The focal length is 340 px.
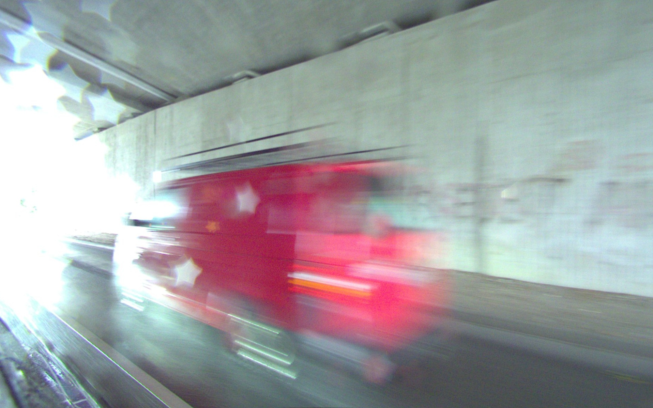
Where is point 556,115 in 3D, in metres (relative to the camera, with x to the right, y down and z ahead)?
(3.90, -1.46, 5.80)

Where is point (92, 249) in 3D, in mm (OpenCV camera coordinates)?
(-8960, 1718, 12946)

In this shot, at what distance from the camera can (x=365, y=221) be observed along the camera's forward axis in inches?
90.7

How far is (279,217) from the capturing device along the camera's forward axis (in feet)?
9.45

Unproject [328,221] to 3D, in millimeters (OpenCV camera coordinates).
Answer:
(18, 126, 2504)

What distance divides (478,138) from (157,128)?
1449 cm

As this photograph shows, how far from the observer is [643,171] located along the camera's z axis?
5072 mm

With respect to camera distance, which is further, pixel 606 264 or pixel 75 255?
pixel 75 255

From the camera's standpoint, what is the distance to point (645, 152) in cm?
508

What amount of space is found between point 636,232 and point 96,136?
25912mm

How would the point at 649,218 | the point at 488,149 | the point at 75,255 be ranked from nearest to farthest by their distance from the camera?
the point at 649,218, the point at 488,149, the point at 75,255

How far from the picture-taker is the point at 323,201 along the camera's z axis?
2.61 m

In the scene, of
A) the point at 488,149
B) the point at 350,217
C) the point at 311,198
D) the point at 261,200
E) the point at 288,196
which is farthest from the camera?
the point at 488,149

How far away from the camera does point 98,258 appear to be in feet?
34.3

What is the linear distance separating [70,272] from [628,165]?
1132 centimetres

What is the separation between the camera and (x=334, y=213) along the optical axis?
2.49m

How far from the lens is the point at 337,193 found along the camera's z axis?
2.54 metres

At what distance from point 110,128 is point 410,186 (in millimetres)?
24955

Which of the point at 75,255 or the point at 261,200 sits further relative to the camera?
the point at 75,255

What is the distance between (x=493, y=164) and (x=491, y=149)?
286 millimetres

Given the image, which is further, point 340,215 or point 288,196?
point 288,196

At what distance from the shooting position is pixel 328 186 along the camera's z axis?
2603 mm

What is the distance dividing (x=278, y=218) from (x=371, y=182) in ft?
3.04
